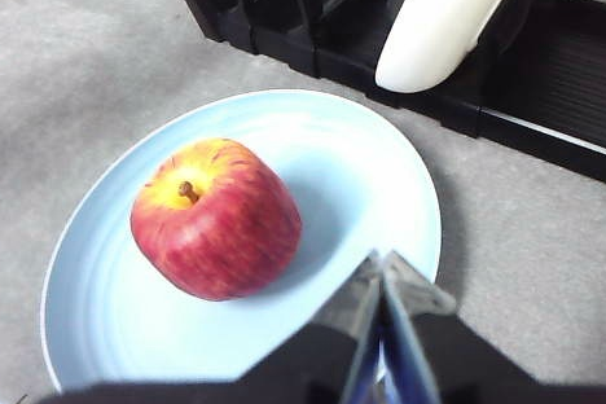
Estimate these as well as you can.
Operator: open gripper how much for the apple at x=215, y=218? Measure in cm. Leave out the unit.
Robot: 7.4
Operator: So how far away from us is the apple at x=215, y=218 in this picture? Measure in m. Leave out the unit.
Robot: 0.244
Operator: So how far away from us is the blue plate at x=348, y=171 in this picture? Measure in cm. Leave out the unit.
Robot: 32.9
